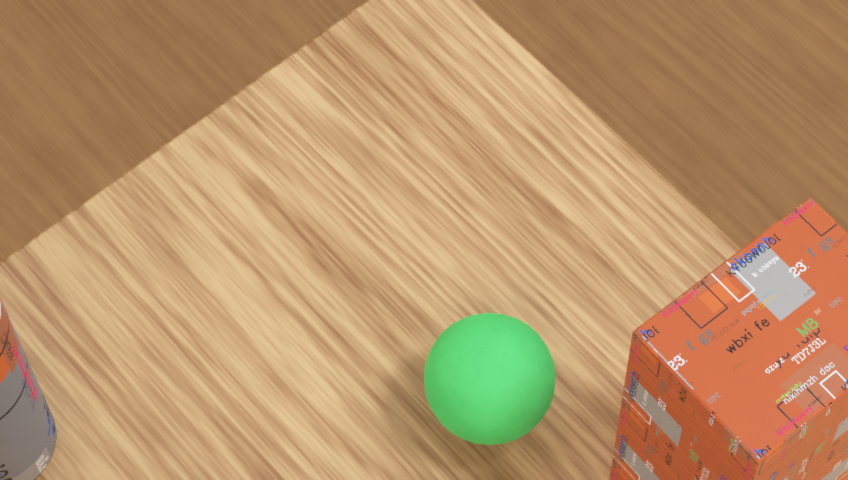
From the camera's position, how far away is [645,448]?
803 millimetres

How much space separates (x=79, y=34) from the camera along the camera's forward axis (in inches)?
70.46

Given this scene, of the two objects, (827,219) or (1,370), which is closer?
(827,219)

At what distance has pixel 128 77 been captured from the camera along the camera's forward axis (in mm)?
1767

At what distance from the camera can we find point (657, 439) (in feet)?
2.577

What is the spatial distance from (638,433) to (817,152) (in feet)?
3.158

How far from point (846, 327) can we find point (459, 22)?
33.2 cm

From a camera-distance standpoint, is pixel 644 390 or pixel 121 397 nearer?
pixel 644 390

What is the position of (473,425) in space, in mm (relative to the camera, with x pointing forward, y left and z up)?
(865, -21, -78)

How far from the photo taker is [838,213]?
169.0 cm

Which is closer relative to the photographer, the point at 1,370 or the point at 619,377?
the point at 1,370

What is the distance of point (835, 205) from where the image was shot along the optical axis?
5.557 ft

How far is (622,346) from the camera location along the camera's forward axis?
3.029 ft

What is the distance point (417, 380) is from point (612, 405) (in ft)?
0.286

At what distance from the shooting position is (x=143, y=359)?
0.925 meters

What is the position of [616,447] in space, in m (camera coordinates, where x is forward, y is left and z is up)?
(0.831, -0.078, -0.084)

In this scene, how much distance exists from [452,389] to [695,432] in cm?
14.4
